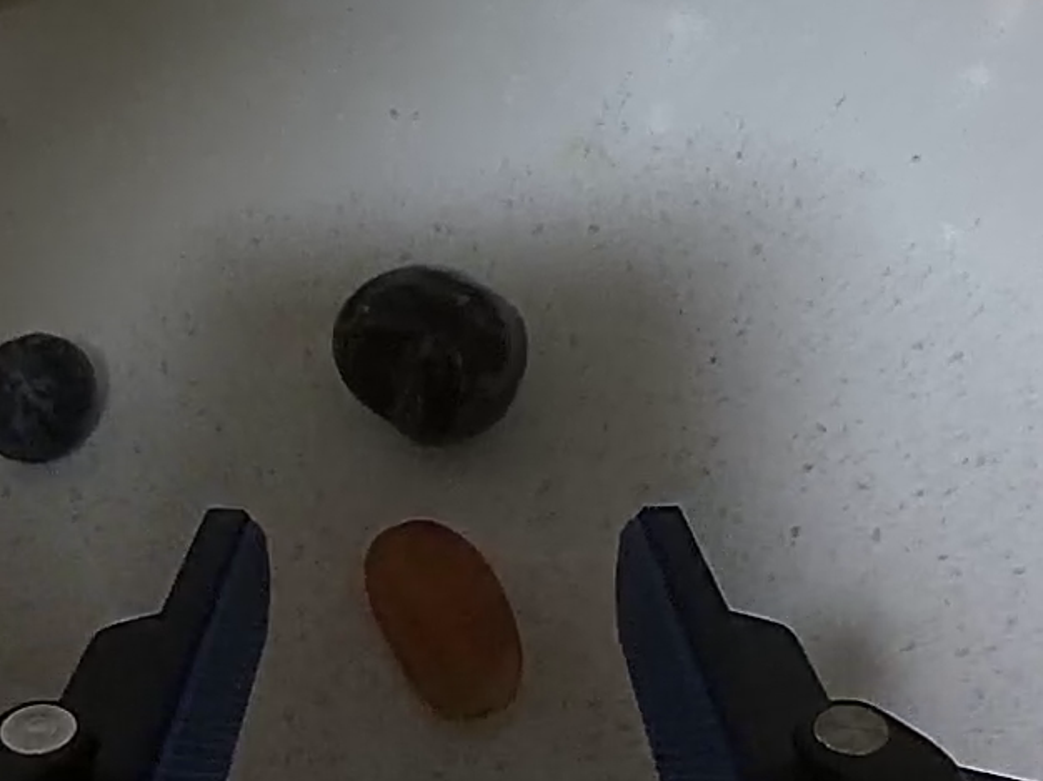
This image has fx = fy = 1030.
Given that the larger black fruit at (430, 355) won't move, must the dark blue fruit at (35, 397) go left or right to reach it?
right
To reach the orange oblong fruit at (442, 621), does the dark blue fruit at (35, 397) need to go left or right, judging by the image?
right
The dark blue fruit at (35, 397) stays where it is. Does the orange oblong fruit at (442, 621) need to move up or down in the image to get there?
up
